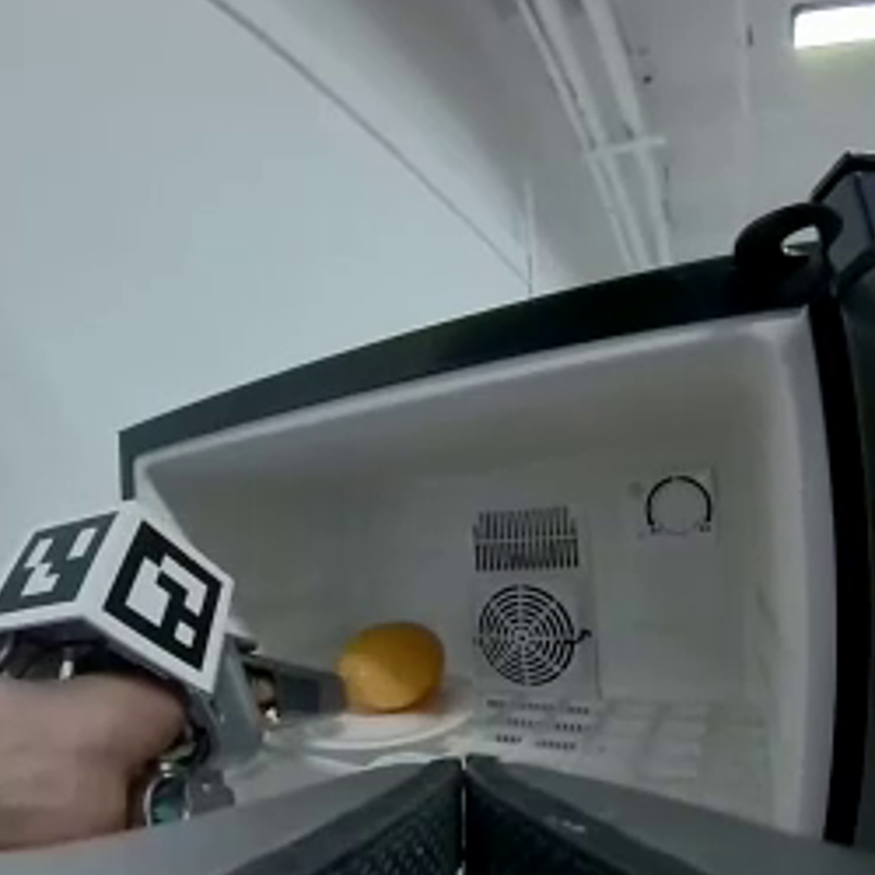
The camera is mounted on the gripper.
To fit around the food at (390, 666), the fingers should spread 7cm.
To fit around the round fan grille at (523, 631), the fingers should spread 8cm.
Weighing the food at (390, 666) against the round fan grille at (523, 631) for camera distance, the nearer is the food.
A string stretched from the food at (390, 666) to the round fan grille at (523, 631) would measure 11cm.
